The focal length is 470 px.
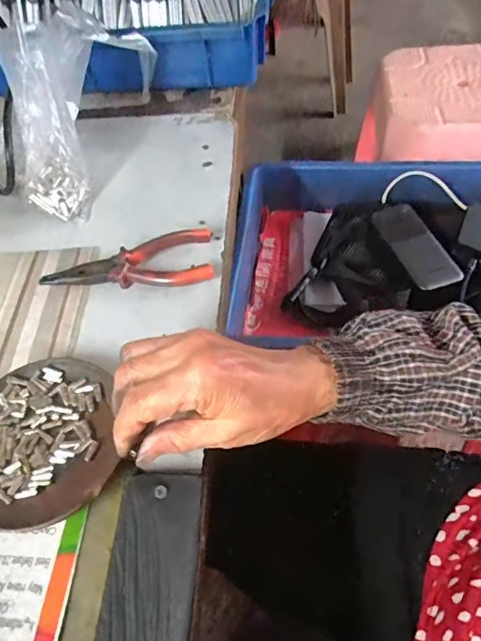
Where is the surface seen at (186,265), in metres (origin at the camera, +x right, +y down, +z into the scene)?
(-0.047, -0.048, 0.406)

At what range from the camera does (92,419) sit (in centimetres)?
31.9

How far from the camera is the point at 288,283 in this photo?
1.926 ft

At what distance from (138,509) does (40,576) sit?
0.215 feet

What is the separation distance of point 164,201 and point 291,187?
0.23m

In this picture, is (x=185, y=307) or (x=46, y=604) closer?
(x=46, y=604)

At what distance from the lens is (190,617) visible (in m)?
0.25

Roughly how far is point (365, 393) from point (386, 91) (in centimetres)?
77.2

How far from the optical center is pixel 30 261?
428 mm

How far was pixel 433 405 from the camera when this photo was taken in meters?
0.32

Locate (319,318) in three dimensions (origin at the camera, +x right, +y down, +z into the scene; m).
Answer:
(0.092, -0.003, 0.548)

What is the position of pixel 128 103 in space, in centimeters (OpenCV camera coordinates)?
(-13.9, -27.0, 58.4)

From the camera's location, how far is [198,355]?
25.4cm

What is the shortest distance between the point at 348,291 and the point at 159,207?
241mm

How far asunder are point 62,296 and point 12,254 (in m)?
0.08

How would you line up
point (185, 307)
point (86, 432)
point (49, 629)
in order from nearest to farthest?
1. point (49, 629)
2. point (86, 432)
3. point (185, 307)

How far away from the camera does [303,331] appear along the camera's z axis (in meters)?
0.54

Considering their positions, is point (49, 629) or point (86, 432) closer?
point (49, 629)

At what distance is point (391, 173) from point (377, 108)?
0.41m

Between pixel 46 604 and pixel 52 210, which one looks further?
pixel 52 210

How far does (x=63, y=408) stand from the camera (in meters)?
0.33

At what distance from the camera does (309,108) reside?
6.001ft

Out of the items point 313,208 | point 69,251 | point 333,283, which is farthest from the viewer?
point 313,208
